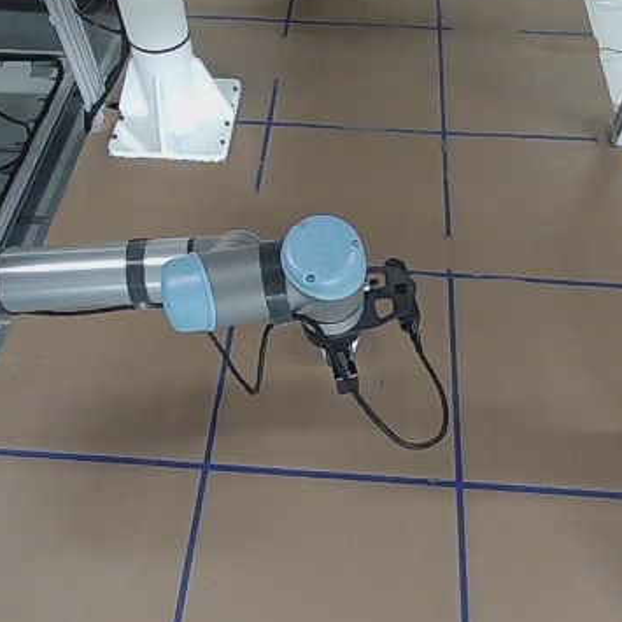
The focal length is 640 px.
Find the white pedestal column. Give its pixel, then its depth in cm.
(169, 106), 137.1 cm
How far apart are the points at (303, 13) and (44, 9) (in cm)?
71.0
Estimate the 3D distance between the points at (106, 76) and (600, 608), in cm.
135.8
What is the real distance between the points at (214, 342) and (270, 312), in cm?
56.1
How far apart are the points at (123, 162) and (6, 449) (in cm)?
65.2
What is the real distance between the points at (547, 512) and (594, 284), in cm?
45.9
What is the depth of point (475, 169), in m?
1.402
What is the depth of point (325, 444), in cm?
104.5
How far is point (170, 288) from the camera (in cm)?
60.1
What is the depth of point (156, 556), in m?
0.948
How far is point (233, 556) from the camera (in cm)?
94.8
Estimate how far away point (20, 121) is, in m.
2.539
